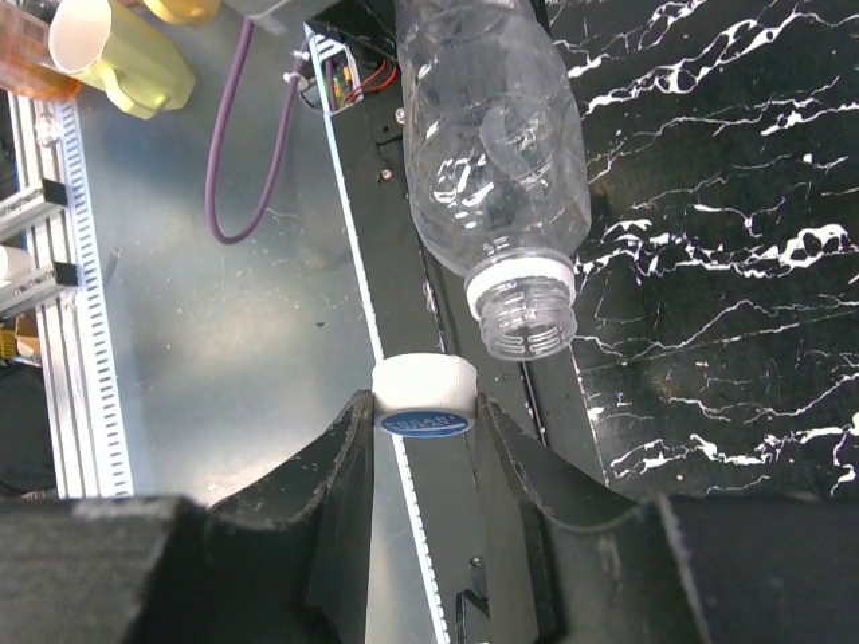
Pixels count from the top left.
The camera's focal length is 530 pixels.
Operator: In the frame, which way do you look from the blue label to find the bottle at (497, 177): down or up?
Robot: up
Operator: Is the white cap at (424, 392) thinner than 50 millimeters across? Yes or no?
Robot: yes
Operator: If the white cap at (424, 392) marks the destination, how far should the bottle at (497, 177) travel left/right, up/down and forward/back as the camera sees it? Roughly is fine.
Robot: left: 20 millimeters, down: 60 millimeters and back: 14 millimeters
